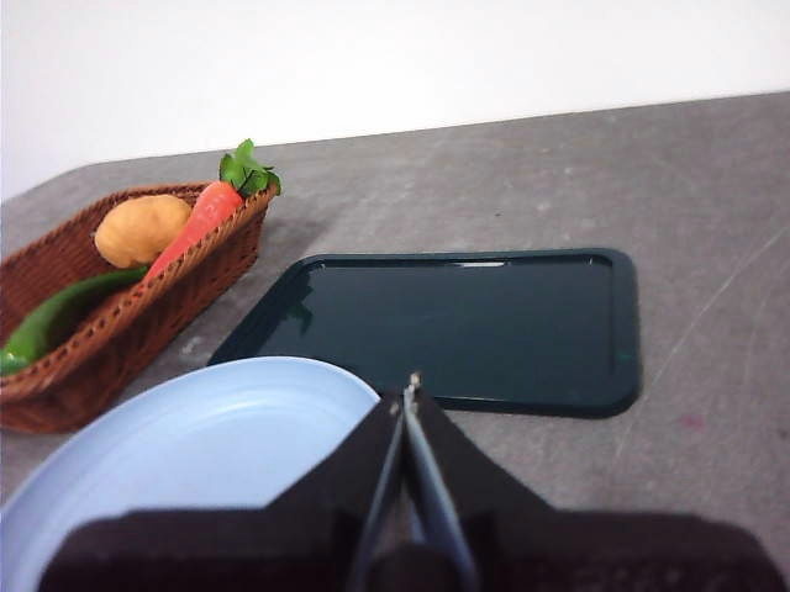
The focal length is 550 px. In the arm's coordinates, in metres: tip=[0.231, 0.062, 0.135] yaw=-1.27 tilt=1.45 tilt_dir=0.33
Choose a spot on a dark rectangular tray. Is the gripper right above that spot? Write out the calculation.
Dark rectangular tray: pixel (457, 328)
Going straight down, the gripper lands: below the picture
Error right in the picture: about 0.015 m
Error up in the picture: about 0.209 m
Picture right, in the arm's axes = (cos(yaw), sin(yaw)) = (cos(-1.27), sin(-1.27)) = (0.296, -0.955)
Picture up, in the arm's axes = (-sin(yaw), cos(yaw)) = (0.955, 0.296)
Move = error right * picture right + error up * picture up = 0.015 * (0.296, -0.955) + 0.209 * (0.955, 0.296) = (0.204, 0.048) m
New position = tip + move = (0.231, 0.062) + (0.204, 0.048) = (0.435, 0.110) m
Distance to move = sqrt(0.204^2 + 0.048^2) = 0.210 m
Lined up (within 0.02 m)? 0.210 >= 0.02, so no
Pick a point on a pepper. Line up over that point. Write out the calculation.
Pepper: pixel (54, 315)
Going straight down, the gripper lands: below the picture
Error right in the picture: about -0.273 m
Error up in the picture: about 0.256 m
Picture right, in the arm's axes = (cos(yaw), sin(yaw)) = (cos(-1.27), sin(-1.27)) = (0.296, -0.955)
Picture up, in the arm's axes = (-sin(yaw), cos(yaw)) = (0.955, 0.296)
Move = error right * picture right + error up * picture up = -0.273 * (0.296, -0.955) + 0.256 * (0.955, 0.296) = (0.164, 0.336) m
New position = tip + move = (0.231, 0.062) + (0.164, 0.336) = (0.395, 0.398) m
Distance to move = sqrt(0.164^2 + 0.336^2) = 0.374 m
Already lined up (within 0.02 m)? 0.374 >= 0.02, so no
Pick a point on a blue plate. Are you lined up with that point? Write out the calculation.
Blue plate: pixel (187, 456)
Going straight down, the gripper lands: below the picture
Error right in the picture: about -0.143 m
Error up in the picture: about 0.136 m
Picture right, in the arm's axes = (cos(yaw), sin(yaw)) = (cos(-1.27), sin(-1.27)) = (0.296, -0.955)
Picture up, in the arm's axes = (-sin(yaw), cos(yaw)) = (0.955, 0.296)
Move = error right * picture right + error up * picture up = -0.143 * (0.296, -0.955) + 0.136 * (0.955, 0.296) = (0.088, 0.177) m
New position = tip + move = (0.231, 0.062) + (0.088, 0.177) = (0.319, 0.239) m
Distance to move = sqrt(0.088^2 + 0.177^2) = 0.198 m
Lined up (within 0.02 m)? 0.198 >= 0.02, so no
